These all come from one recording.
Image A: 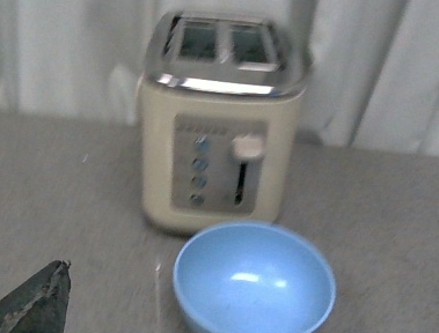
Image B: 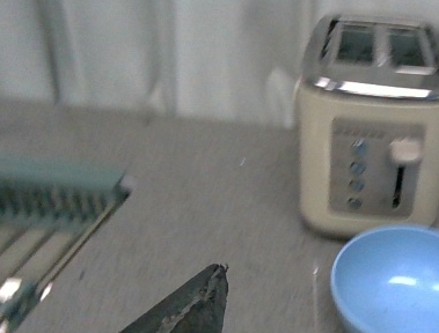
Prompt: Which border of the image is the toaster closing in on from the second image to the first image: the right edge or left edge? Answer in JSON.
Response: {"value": "left edge"}

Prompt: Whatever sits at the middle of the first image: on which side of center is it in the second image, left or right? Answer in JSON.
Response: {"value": "right"}

